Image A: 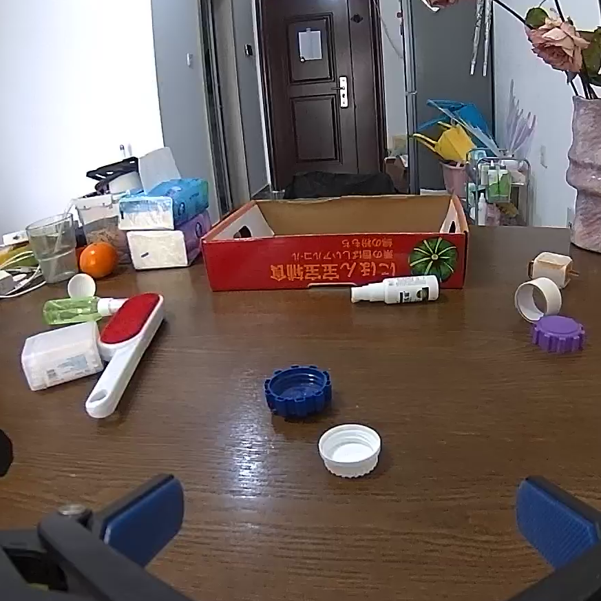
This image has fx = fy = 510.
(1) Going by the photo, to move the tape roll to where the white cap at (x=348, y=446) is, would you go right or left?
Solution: left
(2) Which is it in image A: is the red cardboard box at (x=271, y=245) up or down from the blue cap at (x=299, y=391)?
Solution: up
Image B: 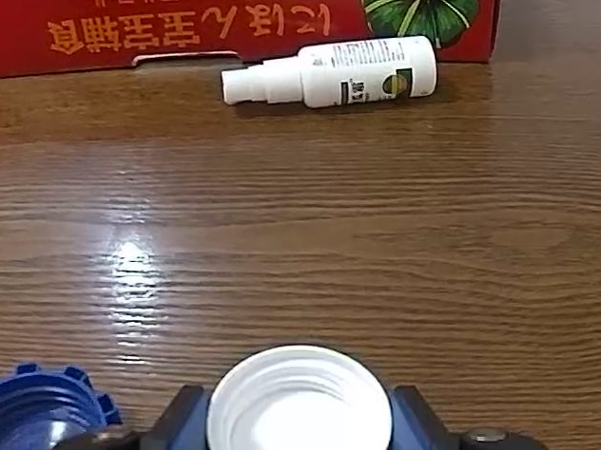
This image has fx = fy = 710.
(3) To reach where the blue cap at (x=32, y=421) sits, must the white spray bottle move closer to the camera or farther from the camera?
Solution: closer
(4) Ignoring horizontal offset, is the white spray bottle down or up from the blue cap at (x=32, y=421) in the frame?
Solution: up
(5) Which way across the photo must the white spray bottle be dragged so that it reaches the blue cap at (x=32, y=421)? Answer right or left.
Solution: left
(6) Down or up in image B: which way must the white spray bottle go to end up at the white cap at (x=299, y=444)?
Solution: down
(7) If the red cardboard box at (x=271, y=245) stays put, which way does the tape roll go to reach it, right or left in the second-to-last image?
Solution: left
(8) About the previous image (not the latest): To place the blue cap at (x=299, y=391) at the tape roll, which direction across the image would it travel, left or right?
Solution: right
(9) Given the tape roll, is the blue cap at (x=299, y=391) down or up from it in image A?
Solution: down
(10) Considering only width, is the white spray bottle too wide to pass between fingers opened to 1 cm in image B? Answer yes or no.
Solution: yes
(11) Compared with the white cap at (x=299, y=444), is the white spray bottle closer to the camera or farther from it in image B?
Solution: farther
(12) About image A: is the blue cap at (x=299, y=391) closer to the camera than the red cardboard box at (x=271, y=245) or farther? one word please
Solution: closer
